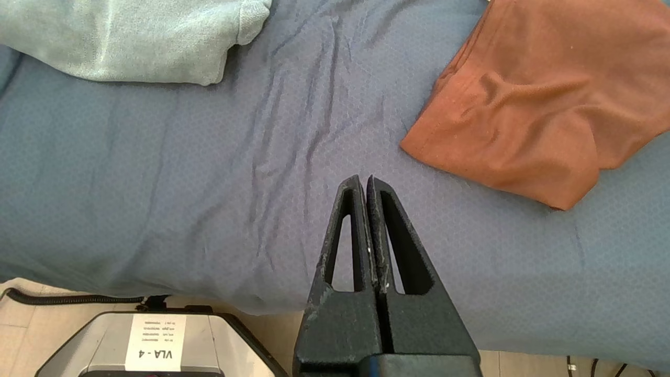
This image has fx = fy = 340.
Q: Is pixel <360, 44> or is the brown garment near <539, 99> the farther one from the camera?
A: Pixel <360, 44>
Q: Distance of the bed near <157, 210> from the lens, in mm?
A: Approx. 326 millimetres
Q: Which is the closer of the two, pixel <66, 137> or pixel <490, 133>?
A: Pixel <490, 133>
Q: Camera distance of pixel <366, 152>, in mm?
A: Approx. 313 millimetres
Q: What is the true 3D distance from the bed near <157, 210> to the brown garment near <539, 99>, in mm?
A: Approx. 355 millimetres
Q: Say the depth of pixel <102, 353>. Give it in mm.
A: Approx. 609 millimetres
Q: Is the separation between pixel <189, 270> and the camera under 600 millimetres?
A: Yes
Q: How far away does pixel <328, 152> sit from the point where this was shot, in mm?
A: Approx. 316 millimetres
